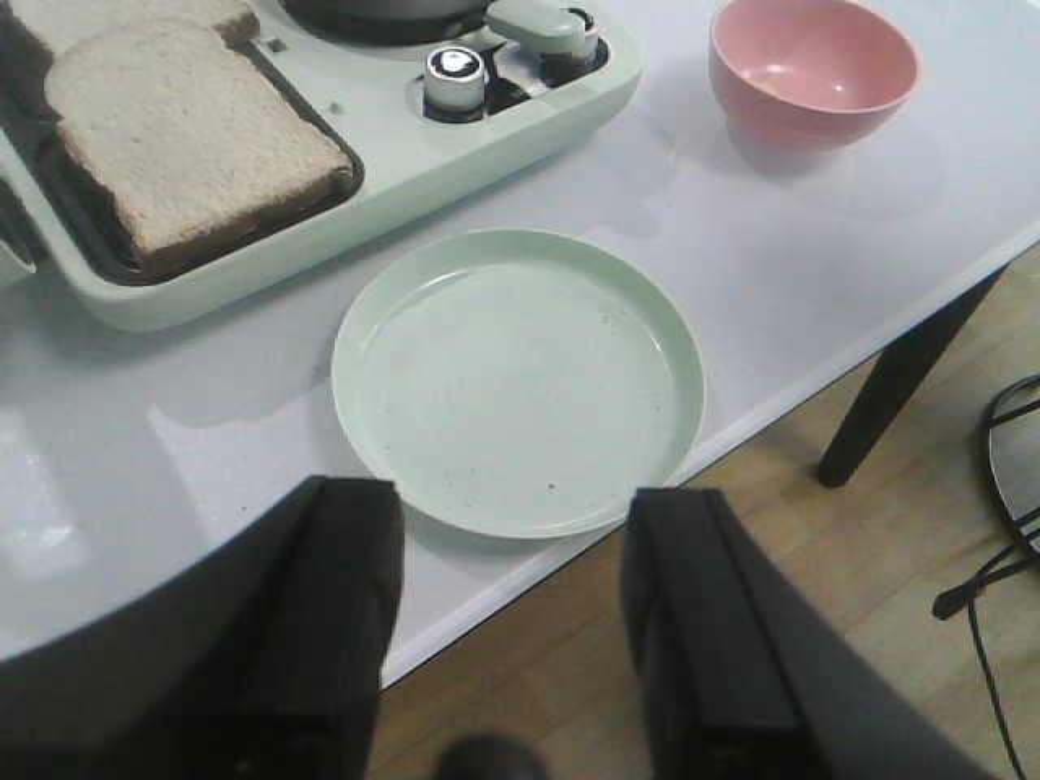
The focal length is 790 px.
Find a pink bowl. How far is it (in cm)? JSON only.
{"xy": [810, 73], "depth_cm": 56.8}
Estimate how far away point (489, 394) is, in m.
0.405
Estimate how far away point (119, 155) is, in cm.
37.4
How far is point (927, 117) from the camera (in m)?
0.581
